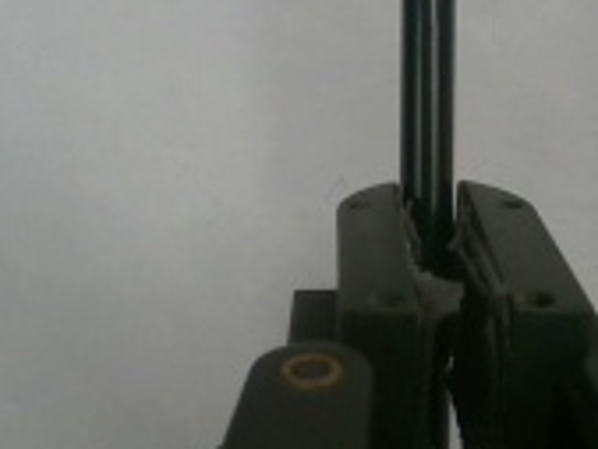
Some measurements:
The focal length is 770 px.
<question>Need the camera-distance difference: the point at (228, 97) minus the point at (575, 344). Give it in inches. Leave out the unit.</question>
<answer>3.6</answer>
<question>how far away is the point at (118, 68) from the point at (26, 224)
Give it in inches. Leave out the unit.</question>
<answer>1.6</answer>
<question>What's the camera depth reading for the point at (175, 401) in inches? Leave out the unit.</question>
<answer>6.1</answer>
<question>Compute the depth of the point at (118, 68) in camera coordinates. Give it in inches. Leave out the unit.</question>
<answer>6.9</answer>
